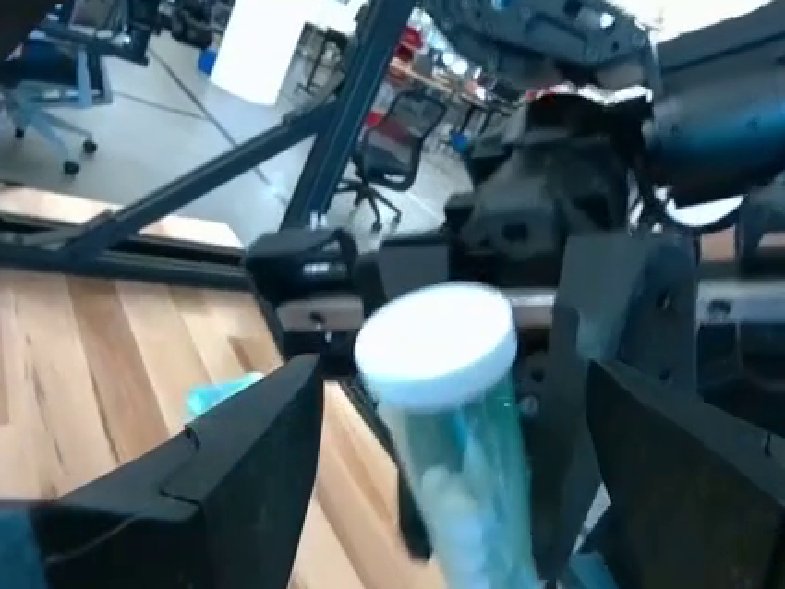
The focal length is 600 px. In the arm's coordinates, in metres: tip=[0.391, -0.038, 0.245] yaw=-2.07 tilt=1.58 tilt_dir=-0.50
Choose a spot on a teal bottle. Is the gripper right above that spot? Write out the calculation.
Teal bottle: pixel (468, 434)
Spot straight below the gripper: (467, 386)
Gap right in the image ≈ 0.000 m
Gap up in the image ≈ -0.011 m
Image right, in the arm's axes = (cos(yaw), sin(yaw)) = (cos(-2.07), sin(-2.07)) = (-0.479, -0.878)
Image up, in the arm's axes = (-sin(yaw), cos(yaw)) = (0.878, -0.479)
Move = gap right × image right + gap up × image up = 0.000 × (-0.479, -0.878) + (-0.011) × (0.878, -0.479) = (-0.010, 0.005) m
New position = tip + move = (0.391, -0.038) + (-0.010, 0.005) = (0.381, -0.033) m
Distance to move = √((-0.010)² + 0.005²) = 0.011 m
Lined up (within 0.02 m)? 0.011 < 0.02, so yes
